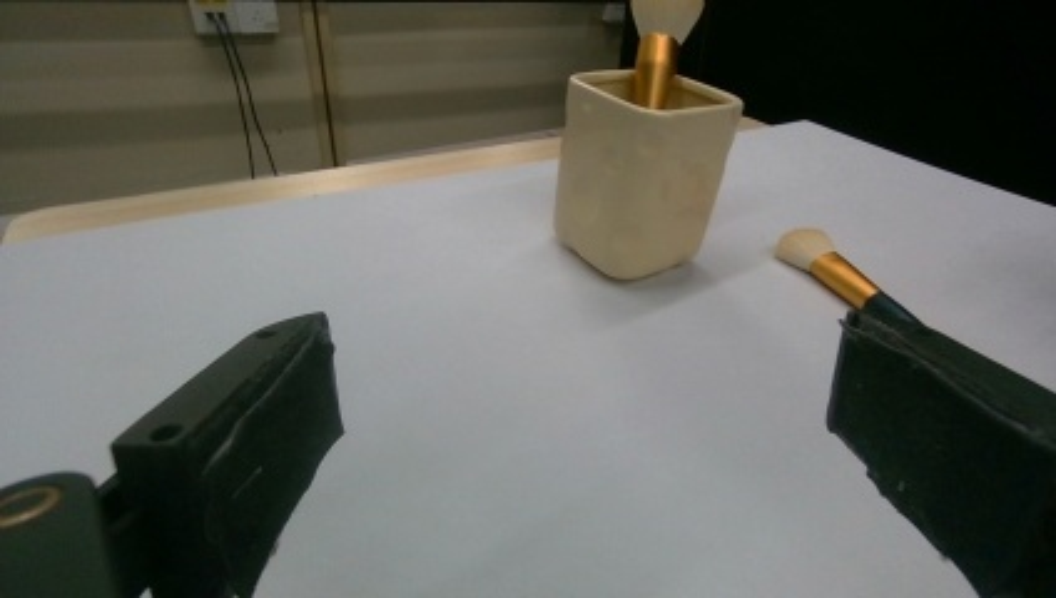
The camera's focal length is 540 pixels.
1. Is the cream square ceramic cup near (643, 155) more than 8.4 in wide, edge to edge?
nope
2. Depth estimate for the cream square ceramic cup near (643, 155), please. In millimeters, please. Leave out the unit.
285
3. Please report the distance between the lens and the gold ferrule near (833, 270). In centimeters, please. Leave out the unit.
35
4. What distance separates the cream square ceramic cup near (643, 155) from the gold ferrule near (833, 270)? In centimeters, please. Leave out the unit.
16
